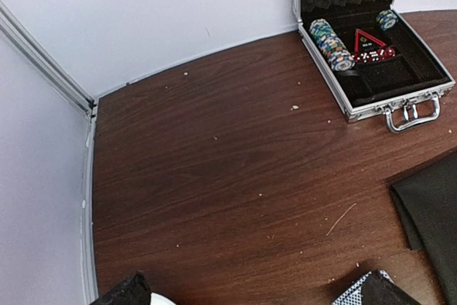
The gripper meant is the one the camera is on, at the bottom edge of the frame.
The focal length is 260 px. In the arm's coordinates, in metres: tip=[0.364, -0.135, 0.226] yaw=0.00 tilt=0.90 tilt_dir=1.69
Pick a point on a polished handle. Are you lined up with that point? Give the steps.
Polished handle: at (410, 122)
Spot straight below the gripper: (284, 281)
Gap right in the picture ≈ 0.196 m
Gap up in the picture ≈ 0.200 m
Picture right, in the arm's axes = (cos(yaw), sin(yaw)) = (cos(0.00), sin(0.00)) = (1.000, 0.000)
Picture up, in the arm's axes = (-sin(yaw), cos(yaw)) = (0.000, 1.000)
Move = gap right * picture right + gap up * picture up = 0.196 * (1.000, 0.000) + 0.200 * (0.000, 1.000) = (0.196, 0.200) m
Goal = tip + move = (0.364, -0.135) + (0.196, 0.200) = (0.560, 0.065) m
Length of the move = sqrt(0.196^2 + 0.200^2) = 0.280 m
Lined up (within 0.02 m)? 0.280 >= 0.02, so no
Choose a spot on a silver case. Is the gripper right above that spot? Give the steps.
Silver case: at (406, 103)
Spot straight below the gripper: (284, 281)
Gap right in the picture ≈ 0.195 m
Gap up in the picture ≈ 0.228 m
Picture right, in the arm's axes = (cos(yaw), sin(yaw)) = (cos(0.00), sin(0.00)) = (1.000, 0.000)
Picture up, in the arm's axes = (-sin(yaw), cos(yaw)) = (0.000, 1.000)
Move = gap right * picture right + gap up * picture up = 0.195 * (1.000, 0.000) + 0.228 * (0.000, 1.000) = (0.195, 0.228) m
Goal = tip + move = (0.364, -0.135) + (0.195, 0.228) = (0.559, 0.093) m
Length of the move = sqrt(0.195^2 + 0.228^2) = 0.300 m
Lined up (within 0.02 m)? 0.300 >= 0.02, so no
